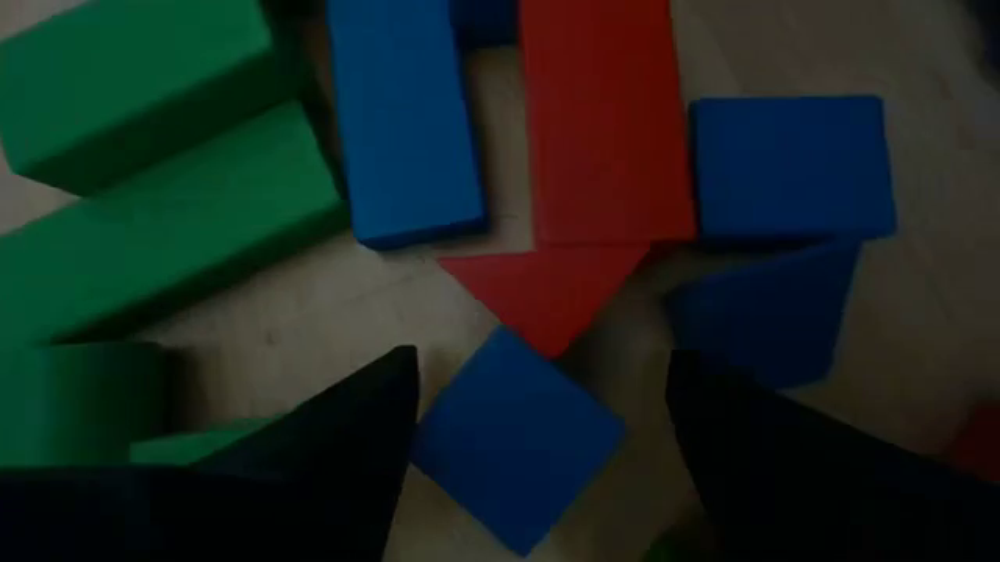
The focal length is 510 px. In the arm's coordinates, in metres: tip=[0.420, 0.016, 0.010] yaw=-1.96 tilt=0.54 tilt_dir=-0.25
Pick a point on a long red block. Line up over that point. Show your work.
Long red block: pixel (605, 108)
Where the gripper would land: (552, 368)
Gap right in the picture ≈ 0.011 m
Gap up in the picture ≈ 0.050 m
Picture right, in the arm's axes = (cos(yaw), sin(yaw)) = (cos(-1.96), sin(-1.96)) = (-0.379, -0.925)
Picture up, in the arm's axes = (-sin(yaw), cos(yaw)) = (0.925, -0.379)
Move = gap right × picture right + gap up × picture up = 0.011 × (-0.379, -0.925) + 0.050 × (0.925, -0.379) = (0.042, -0.029) m
Target = tip + move = (0.420, 0.016) + (0.042, -0.029) = (0.462, -0.013) m
Length of the move = √(0.042² + (-0.029)²) = 0.051 m
Lined up to begin with (within 0.02 m)? 0.051 ≥ 0.02, so no
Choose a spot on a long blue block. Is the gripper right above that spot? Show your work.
Long blue block: pixel (789, 150)
Where the gripper would land: (552, 368)
Gap right in the picture ≈ 0.048 m
Gap up in the picture ≈ 0.044 m
Picture right, in the arm's axes = (cos(yaw), sin(yaw)) = (cos(-1.96), sin(-1.96)) = (-0.379, -0.925)
Picture up, in the arm's axes = (-sin(yaw), cos(yaw)) = (0.925, -0.379)
Move = gap right × picture right + gap up × picture up = 0.048 × (-0.379, -0.925) + 0.044 × (0.925, -0.379) = (0.023, -0.061) m
Target = tip + move = (0.420, 0.016) + (0.023, -0.061) = (0.443, -0.045) m
Length of the move = √(0.023² + (-0.061)²) = 0.065 m
Lined up (within 0.02 m)? 0.065 ≥ 0.02, so no
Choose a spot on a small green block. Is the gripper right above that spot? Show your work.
Small green block: pixel (133, 75)
Where the gripper would land: (552, 368)
Gap right in the picture ≈ -0.084 m
Gap up in the picture ≈ 0.059 m
Picture right, in the arm's axes = (cos(yaw), sin(yaw)) = (cos(-1.96), sin(-1.96)) = (-0.379, -0.925)
Picture up, in the arm's axes = (-sin(yaw), cos(yaw)) = (0.925, -0.379)
Move = gap right × picture right + gap up × picture up = -0.084 × (-0.379, -0.925) + 0.059 × (0.925, -0.379) = (0.086, 0.055) m
Target = tip + move = (0.420, 0.016) + (0.086, 0.055) = (0.506, 0.071) m
Length of the move = √(0.086² + 0.055²) = 0.102 m
Lined up (within 0.02 m)? 0.102 ≥ 0.02, so no
